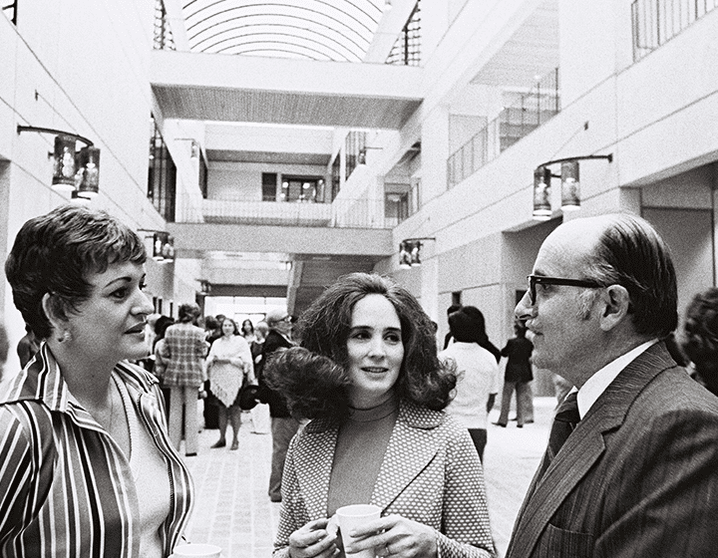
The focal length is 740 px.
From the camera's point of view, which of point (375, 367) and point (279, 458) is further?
point (279, 458)

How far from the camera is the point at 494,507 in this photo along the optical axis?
657 cm

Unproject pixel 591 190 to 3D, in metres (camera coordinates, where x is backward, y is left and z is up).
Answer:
(-10.72, -3.36, 1.27)

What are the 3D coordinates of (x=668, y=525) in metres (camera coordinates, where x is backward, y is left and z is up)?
(-1.24, -0.52, -0.41)

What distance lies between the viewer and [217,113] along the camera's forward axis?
73.4 ft

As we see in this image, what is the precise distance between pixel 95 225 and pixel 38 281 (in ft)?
0.61

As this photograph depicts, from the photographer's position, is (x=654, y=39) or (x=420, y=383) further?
(x=654, y=39)

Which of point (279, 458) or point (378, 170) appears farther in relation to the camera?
point (378, 170)

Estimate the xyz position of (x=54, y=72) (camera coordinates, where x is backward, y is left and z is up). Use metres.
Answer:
(-10.07, 4.13, 2.81)

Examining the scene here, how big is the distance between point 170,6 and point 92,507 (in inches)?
924

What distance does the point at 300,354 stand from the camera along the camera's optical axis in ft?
7.40

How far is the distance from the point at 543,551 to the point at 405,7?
74.1 feet

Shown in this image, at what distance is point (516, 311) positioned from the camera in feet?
5.87

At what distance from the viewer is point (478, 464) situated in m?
2.10

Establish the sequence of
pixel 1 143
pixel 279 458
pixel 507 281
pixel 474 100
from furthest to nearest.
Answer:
pixel 474 100 → pixel 507 281 → pixel 1 143 → pixel 279 458

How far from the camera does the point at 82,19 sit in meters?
11.6

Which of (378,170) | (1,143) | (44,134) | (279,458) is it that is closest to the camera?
(279,458)

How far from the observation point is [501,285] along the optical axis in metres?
14.8

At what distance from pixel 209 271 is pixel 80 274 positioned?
1541 inches

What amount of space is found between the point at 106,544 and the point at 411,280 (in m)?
20.4

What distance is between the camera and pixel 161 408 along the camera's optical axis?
2.14 meters

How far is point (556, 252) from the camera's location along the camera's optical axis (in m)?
1.63

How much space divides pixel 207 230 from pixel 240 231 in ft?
3.40
